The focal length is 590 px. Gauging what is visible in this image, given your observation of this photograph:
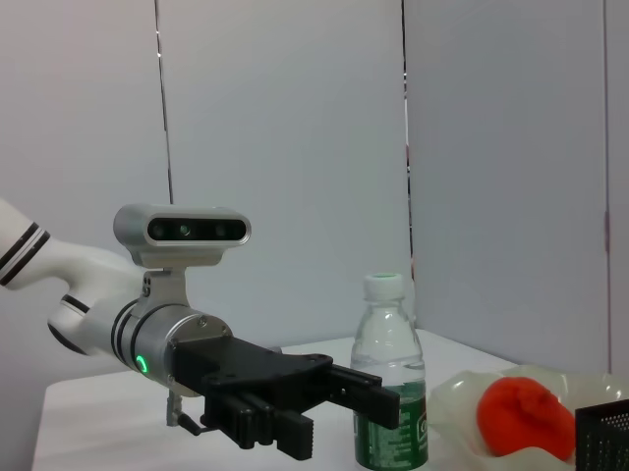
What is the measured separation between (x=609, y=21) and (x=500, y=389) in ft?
1.378

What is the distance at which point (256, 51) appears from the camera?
92.0 centimetres

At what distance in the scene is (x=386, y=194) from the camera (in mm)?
1018

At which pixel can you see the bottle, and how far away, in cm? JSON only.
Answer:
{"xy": [414, 430], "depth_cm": 46.3}

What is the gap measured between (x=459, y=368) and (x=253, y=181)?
0.416m

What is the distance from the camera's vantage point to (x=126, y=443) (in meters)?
0.615

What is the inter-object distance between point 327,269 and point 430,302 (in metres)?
0.184

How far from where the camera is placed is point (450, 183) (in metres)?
0.928

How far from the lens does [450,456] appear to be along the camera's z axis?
55.1 centimetres

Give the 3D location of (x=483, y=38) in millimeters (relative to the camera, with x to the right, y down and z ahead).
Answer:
(227, -278, 840)

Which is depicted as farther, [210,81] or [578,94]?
[210,81]

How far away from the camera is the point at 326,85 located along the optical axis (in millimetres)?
964

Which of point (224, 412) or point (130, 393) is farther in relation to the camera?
point (130, 393)

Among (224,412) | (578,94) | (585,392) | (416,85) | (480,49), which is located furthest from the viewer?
(416,85)

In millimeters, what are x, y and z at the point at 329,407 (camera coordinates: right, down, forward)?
(10, 197, 686)

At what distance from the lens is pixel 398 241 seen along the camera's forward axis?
1.033 m

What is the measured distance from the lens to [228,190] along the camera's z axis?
3.024ft

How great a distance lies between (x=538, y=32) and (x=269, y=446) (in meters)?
0.584
